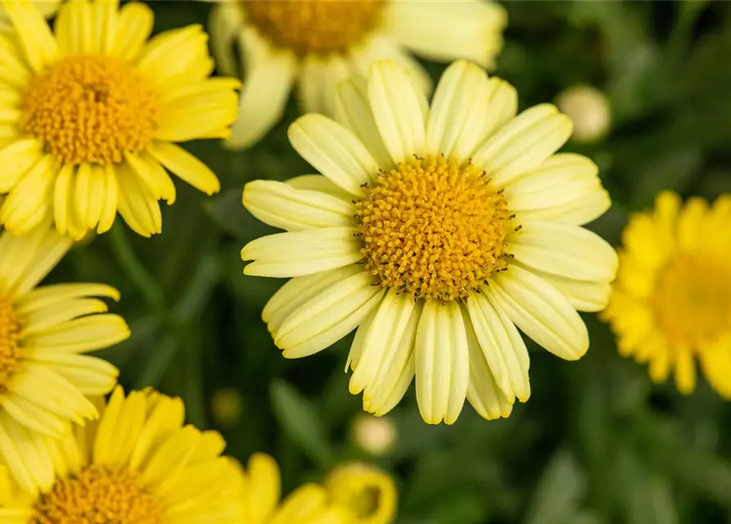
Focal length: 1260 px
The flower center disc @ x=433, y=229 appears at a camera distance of 17.1 cm.
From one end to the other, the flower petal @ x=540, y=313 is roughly 1.6 cm.
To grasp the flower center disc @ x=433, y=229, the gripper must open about 2.0 cm.
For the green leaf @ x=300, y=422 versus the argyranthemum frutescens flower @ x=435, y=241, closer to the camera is the argyranthemum frutescens flower.
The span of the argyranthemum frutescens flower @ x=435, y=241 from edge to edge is 5.1 cm.
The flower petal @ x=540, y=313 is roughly 0.7 cm across.
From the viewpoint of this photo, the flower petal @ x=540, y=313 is 17.1 cm away.
